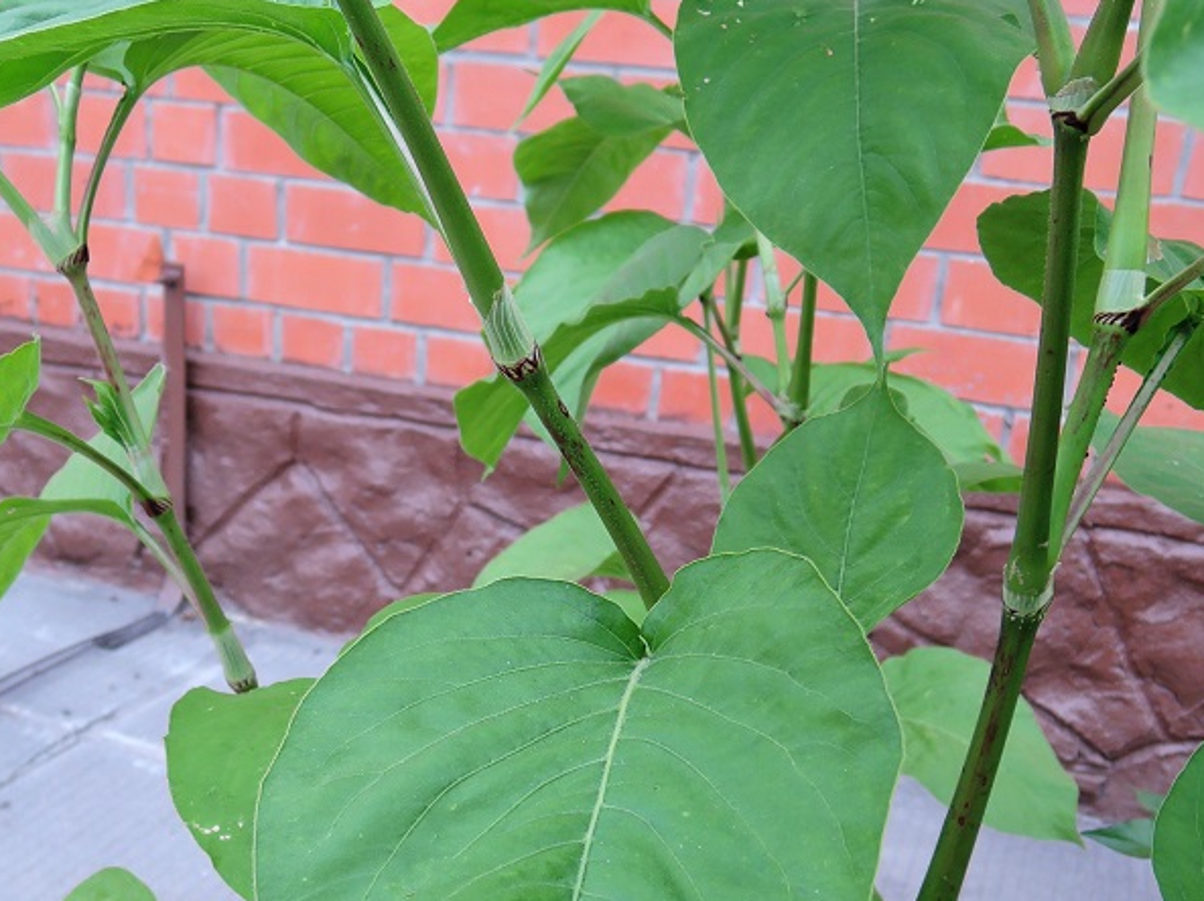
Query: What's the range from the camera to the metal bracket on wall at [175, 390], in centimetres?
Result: That's 338.3 centimetres.
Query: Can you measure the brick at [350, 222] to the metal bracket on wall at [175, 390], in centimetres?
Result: They're about 44.0 centimetres apart.
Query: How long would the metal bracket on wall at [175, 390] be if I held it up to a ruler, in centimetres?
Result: 44.1 centimetres, roughly.
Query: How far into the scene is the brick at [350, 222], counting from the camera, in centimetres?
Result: Maybe 321.7 centimetres.
